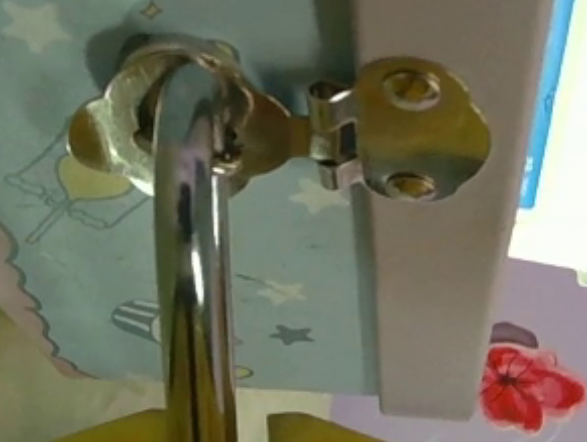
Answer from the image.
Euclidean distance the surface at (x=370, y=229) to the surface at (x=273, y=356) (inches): 1.8
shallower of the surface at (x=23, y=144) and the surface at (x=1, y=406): surface at (x=23, y=144)
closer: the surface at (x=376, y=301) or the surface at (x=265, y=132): surface at (x=265, y=132)
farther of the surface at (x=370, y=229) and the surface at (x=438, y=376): surface at (x=438, y=376)
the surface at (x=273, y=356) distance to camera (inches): 5.2
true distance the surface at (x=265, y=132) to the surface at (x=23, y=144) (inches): 1.1
